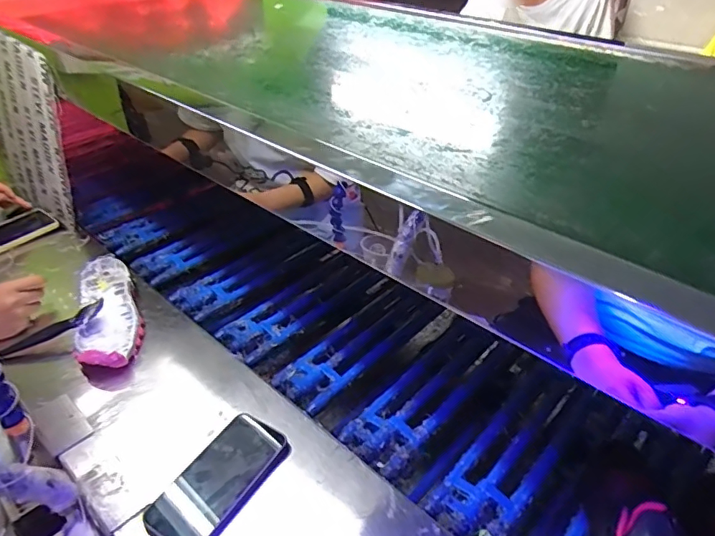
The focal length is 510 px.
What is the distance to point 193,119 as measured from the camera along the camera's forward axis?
3.983 feet

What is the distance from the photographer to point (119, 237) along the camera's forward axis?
3.732 feet

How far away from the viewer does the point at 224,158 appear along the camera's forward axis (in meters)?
1.336

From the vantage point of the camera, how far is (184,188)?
125.8cm

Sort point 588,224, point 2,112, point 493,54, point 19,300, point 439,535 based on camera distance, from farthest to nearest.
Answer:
point 2,112 > point 493,54 > point 19,300 > point 439,535 > point 588,224

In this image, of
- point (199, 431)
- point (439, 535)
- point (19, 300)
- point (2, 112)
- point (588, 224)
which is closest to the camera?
point (588, 224)

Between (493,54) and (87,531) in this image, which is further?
(493,54)

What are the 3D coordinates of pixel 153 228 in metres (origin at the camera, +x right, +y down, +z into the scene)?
(-0.468, -0.092, 1.176)

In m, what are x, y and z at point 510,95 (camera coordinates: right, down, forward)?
(0.213, -0.241, 0.706)

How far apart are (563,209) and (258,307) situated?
61.8cm

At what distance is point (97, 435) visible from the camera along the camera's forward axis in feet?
2.138

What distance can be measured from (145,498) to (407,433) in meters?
0.331

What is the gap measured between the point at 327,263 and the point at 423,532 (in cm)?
54.6

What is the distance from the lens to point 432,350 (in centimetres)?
83.7

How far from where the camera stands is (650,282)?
336 millimetres

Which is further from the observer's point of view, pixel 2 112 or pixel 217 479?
pixel 2 112

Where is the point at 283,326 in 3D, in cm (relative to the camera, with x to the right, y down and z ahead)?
(-12.8, 10.1, 88.7)

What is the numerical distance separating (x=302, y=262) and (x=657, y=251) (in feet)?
2.289

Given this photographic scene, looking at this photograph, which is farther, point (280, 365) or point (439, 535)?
point (280, 365)

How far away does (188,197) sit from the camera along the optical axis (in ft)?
4.173

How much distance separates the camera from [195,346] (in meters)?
0.788

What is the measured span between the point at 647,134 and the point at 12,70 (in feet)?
3.856

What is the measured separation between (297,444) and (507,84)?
585 millimetres
